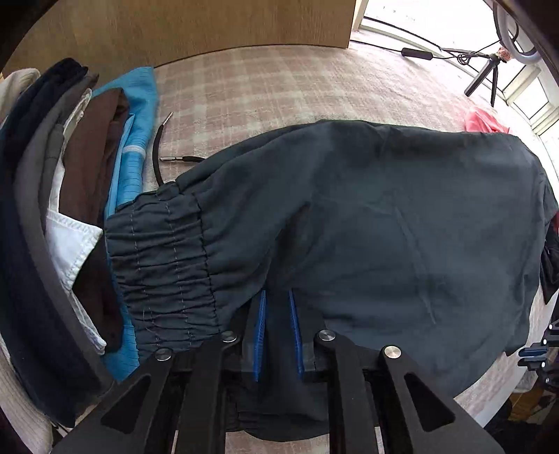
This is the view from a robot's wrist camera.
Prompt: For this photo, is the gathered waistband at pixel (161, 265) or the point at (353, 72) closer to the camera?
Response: the gathered waistband at pixel (161, 265)

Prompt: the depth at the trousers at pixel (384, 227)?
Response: 147 mm

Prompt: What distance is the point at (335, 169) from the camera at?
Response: 149 mm

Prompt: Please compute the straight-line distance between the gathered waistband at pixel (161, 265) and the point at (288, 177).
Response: 99 mm

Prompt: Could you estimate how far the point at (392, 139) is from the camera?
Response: 155 mm

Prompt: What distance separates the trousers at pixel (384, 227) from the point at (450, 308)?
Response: 108 mm

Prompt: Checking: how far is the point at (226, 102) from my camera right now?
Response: 165 mm

